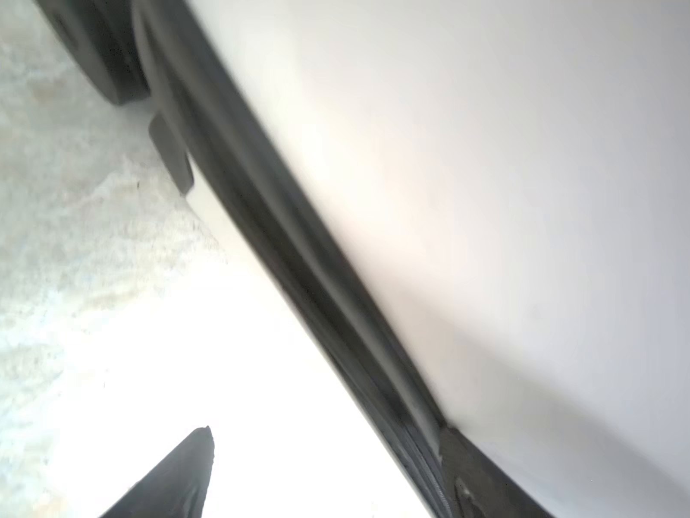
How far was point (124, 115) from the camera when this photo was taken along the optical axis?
0.153m

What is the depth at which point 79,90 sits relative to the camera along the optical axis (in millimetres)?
143

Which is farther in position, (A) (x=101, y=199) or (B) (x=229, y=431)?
(B) (x=229, y=431)

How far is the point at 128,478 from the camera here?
6.07 inches

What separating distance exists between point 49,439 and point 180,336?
0.242 ft

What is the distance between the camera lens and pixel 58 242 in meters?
0.138

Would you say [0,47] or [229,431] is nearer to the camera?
[0,47]

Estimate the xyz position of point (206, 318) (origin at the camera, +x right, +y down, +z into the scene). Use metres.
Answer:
(-0.088, 0.035, 0.177)

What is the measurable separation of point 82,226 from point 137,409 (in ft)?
0.323

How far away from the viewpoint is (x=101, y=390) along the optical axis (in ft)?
0.484

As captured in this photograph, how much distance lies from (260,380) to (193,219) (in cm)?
11.0

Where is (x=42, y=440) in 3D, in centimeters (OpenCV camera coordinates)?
(-15.3, 8.6, 13.4)

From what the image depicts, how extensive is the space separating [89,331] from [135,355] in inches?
0.99

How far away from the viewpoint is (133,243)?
15.5 centimetres

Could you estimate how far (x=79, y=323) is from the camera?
142 mm

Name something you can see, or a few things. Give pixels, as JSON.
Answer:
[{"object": "black zipper band", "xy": [288, 251]}]

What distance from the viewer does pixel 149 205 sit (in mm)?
160

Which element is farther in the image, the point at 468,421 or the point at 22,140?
the point at 22,140
